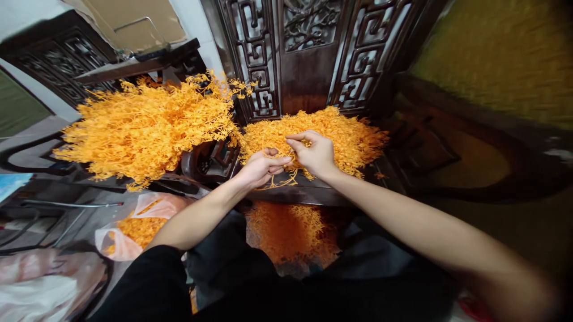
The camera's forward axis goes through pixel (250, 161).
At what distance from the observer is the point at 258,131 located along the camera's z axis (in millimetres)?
618

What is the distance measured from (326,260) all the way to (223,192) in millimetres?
633

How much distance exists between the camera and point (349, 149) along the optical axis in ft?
1.57

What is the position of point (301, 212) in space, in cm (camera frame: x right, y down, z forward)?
(20.4, 27.0, 55.8)

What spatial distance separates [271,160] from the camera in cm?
27.7

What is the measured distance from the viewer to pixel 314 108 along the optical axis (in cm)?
59.9

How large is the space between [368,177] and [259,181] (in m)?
0.42

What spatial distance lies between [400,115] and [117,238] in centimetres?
115.2

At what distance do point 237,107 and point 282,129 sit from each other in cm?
25.2

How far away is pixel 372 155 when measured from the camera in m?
0.49

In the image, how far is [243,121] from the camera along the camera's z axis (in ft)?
2.28

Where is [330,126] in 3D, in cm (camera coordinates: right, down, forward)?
(28.8, -16.4, 50.7)

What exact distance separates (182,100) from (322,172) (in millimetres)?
390

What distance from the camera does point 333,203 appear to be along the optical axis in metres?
0.44

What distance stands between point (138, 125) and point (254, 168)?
35.3 cm

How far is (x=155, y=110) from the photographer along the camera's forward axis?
320mm

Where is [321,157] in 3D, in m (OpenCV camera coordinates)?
(0.132, -0.010, 0.261)

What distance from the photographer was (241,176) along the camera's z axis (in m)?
0.28
